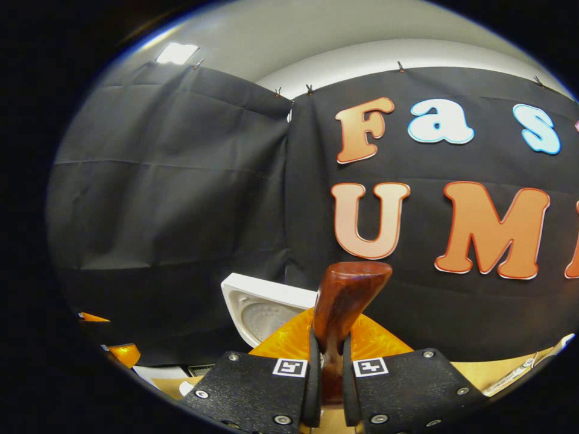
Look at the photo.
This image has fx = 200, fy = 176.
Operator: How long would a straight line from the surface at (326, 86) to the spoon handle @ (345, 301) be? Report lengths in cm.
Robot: Roughly 124.2 centimeters.
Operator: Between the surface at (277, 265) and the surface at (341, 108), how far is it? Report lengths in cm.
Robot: Looks like 98.1 centimeters.
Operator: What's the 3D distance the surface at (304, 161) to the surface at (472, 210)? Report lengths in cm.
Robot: approx 82.7 centimeters
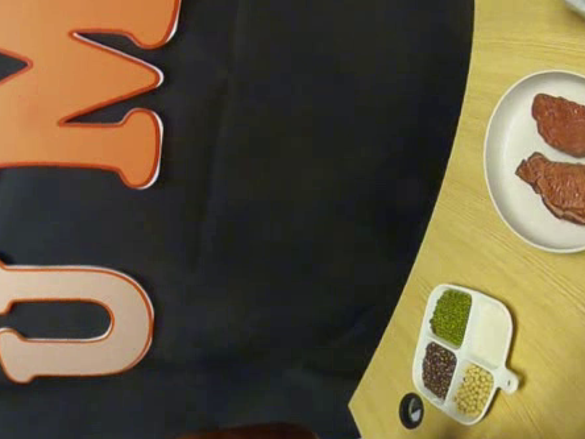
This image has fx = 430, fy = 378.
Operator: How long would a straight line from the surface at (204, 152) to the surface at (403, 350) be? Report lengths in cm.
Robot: Roughly 46.8 centimeters.
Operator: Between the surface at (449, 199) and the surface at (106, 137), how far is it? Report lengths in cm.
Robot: Looks like 48.6 centimeters.
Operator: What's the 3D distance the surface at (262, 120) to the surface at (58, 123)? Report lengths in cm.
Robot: approx 26.8 centimeters
